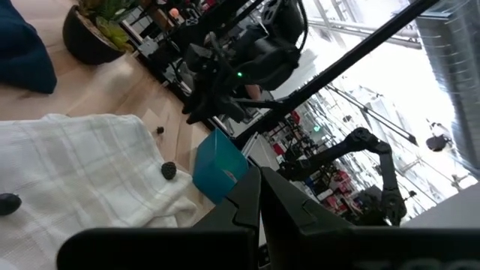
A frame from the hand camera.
For the small potted plant to line up with the gripper, a person would need to move it in this view to the right.
direction to move the small potted plant to reach the small dark berry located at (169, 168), left or right: right
the on-screen vertical direction for getting the small potted plant to the small dark berry is down
